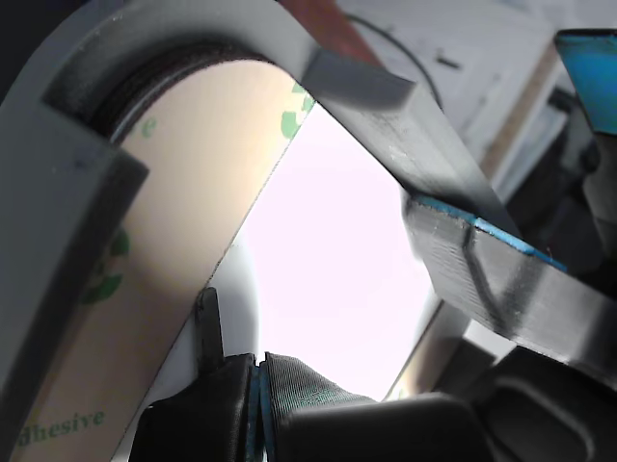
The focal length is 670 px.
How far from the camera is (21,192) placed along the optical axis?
0.071m

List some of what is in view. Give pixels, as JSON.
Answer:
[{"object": "white panel", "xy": [328, 270]}]

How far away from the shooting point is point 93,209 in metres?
0.067

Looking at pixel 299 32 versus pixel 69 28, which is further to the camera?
pixel 299 32

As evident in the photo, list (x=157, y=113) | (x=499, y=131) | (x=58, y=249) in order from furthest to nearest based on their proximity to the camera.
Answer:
(x=499, y=131) > (x=157, y=113) > (x=58, y=249)

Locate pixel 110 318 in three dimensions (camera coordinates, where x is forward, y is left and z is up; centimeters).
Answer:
(9.6, 3.2, -1.1)

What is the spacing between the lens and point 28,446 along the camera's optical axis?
93 millimetres

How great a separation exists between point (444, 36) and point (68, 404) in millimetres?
1874

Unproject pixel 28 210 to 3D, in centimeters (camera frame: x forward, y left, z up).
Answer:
(7.0, 3.4, 0.4)

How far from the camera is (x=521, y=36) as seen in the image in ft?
6.221

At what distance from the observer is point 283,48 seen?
108 mm

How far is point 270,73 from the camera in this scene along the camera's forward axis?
0.100m

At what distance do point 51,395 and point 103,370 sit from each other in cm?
1.1

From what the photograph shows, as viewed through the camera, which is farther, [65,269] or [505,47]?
[505,47]

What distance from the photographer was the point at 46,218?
0.224 feet

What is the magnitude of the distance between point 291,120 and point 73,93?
3.9cm

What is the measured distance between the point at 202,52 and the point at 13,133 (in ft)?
0.102

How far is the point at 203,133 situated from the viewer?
95mm
